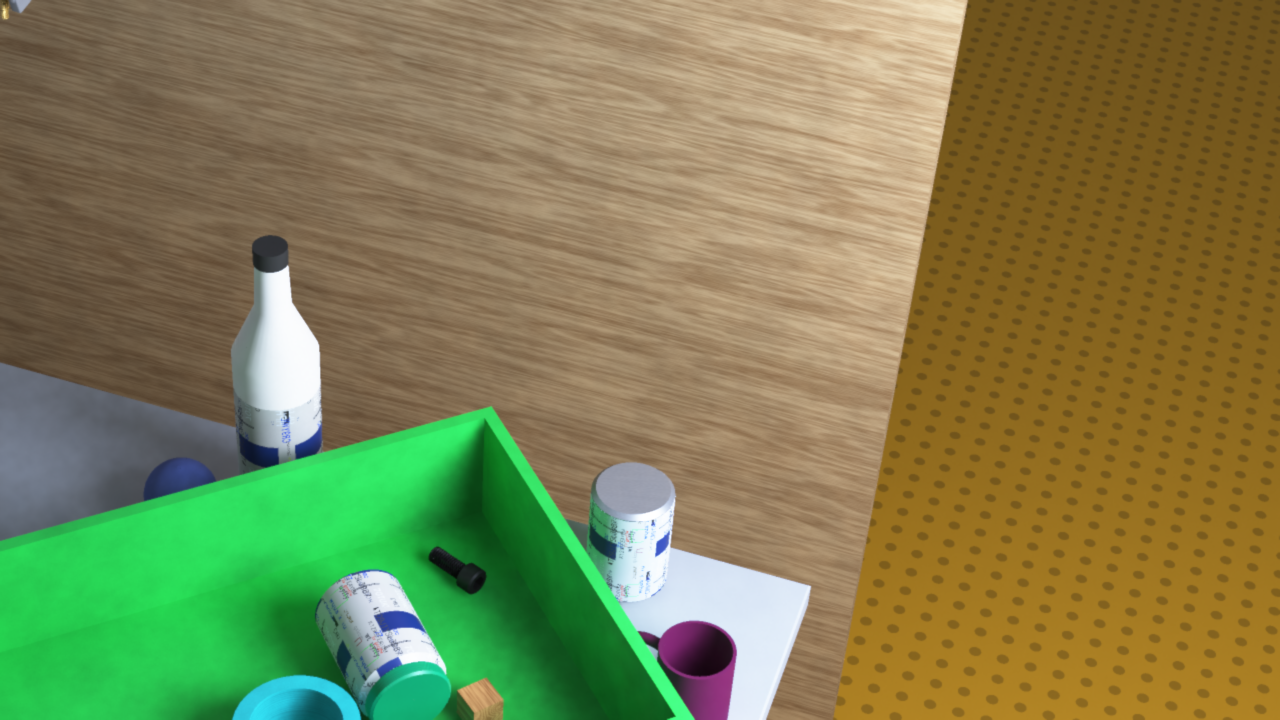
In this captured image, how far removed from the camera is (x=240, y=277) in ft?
8.005

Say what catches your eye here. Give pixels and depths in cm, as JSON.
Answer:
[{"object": "jar", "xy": [382, 648], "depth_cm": 184.9}, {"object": "cube", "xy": [479, 702], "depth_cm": 187.5}]

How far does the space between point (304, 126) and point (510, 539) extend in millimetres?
521

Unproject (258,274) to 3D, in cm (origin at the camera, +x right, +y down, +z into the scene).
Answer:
(-32.0, -7.2, 189.0)

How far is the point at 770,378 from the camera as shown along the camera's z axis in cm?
229.4

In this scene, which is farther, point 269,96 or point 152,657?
point 269,96

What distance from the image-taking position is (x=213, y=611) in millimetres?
1970

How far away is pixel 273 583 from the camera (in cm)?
200.0

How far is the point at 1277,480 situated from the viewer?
3234mm

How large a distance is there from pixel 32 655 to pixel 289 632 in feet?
0.712

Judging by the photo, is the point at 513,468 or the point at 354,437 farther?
the point at 354,437

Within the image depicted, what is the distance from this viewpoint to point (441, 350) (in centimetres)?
241.4

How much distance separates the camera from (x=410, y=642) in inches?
73.09

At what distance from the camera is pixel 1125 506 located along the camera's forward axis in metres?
3.171

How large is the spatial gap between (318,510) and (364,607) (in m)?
0.140

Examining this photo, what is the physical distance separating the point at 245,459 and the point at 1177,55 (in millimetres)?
2552

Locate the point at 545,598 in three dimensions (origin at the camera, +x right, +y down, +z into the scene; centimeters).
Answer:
(-8.3, 21.0, 198.2)

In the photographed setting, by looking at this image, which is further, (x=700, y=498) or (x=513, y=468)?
(x=700, y=498)
